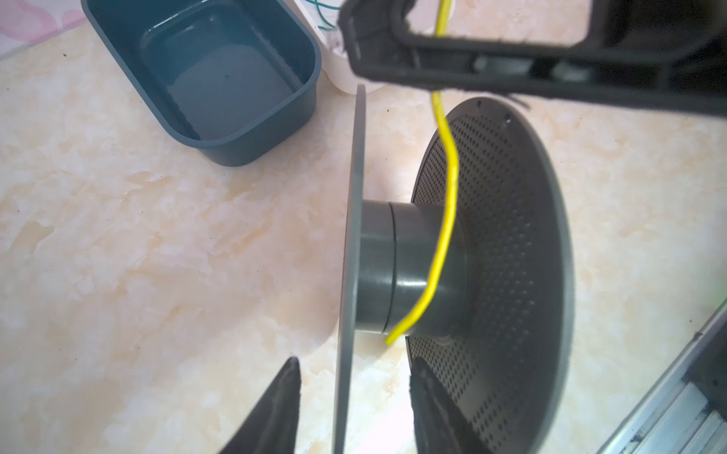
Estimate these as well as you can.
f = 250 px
Check the distance from my fingertips to the dark blue tub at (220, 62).
Answer: 0.370 meters
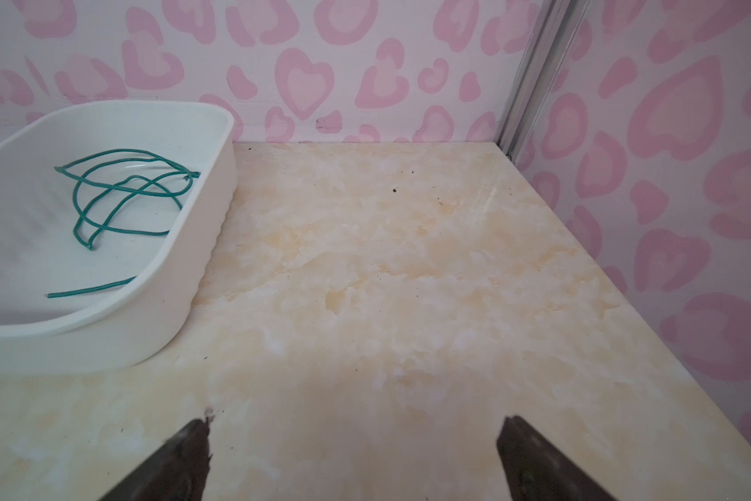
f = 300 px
Check the distance from my fingertips to the white tray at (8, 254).
Answer: 0.291 meters
